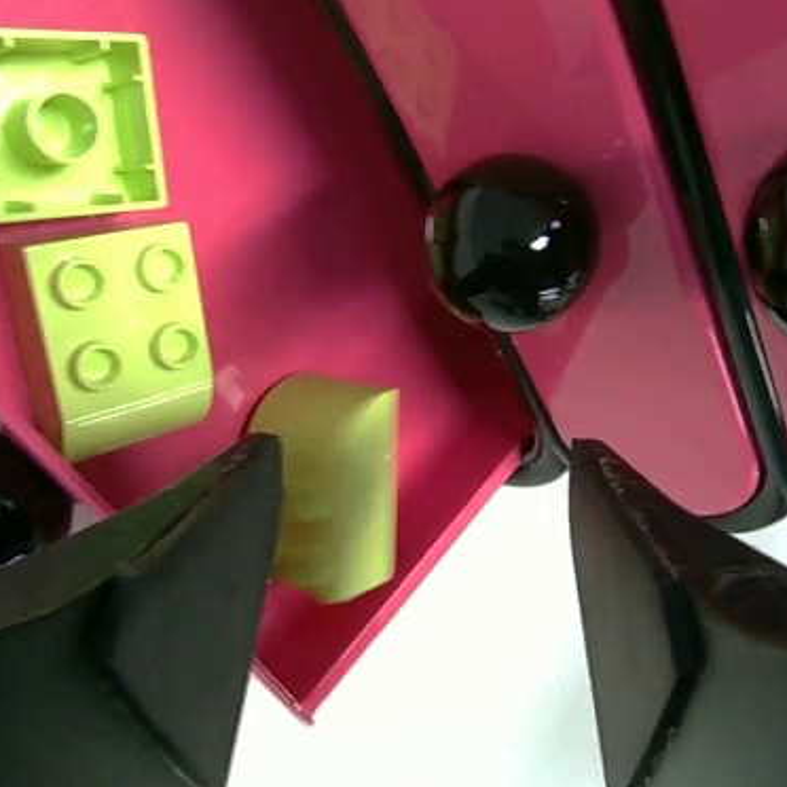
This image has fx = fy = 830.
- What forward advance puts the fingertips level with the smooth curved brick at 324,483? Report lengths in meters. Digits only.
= 0.009
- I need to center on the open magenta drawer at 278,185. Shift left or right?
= left
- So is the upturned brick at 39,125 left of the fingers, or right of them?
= left
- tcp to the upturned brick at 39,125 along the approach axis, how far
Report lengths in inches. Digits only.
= 1.6
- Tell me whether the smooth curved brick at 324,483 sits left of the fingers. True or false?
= true
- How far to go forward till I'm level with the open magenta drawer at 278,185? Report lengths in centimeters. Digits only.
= 7.7
